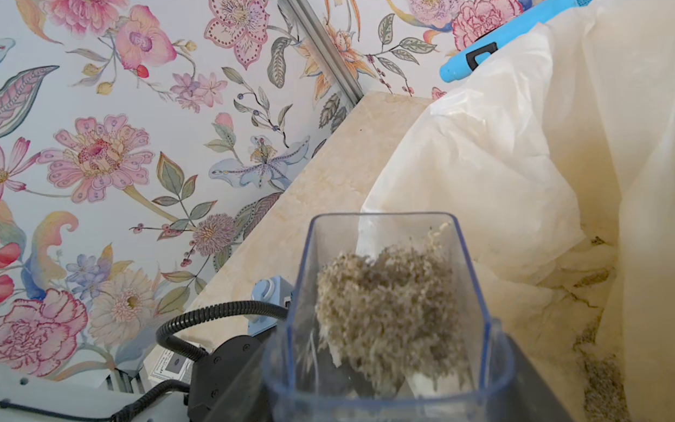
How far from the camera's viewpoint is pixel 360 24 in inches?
27.65

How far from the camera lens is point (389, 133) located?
762 millimetres

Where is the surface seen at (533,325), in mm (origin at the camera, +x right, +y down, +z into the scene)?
(181, 97, 329)

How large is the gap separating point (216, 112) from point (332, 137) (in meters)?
0.260

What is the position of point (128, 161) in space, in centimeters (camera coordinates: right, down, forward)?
(-37.9, -9.1, 72.3)

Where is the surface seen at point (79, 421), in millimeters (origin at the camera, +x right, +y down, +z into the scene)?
(-183, 139, 315)

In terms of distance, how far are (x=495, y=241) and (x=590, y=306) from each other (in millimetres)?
169

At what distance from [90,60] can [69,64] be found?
0.028 m

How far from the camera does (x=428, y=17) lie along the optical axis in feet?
1.838

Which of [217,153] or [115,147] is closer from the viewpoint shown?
[115,147]

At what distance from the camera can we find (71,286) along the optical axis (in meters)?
0.743

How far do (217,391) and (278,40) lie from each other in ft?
2.173

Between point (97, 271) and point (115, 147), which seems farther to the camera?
point (97, 271)

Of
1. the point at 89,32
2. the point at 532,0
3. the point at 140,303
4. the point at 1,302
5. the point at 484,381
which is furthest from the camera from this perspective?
the point at 140,303

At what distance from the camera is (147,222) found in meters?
0.777

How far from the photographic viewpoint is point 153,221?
0.783 meters

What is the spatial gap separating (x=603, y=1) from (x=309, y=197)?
63.6 centimetres

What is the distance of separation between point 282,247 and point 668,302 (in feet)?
1.993

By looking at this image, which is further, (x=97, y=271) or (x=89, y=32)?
(x=97, y=271)

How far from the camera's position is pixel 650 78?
0.207 m

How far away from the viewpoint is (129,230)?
0.764 m

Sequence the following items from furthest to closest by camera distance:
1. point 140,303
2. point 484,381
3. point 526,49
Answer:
point 140,303 > point 526,49 > point 484,381

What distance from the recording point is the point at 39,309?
72.8cm
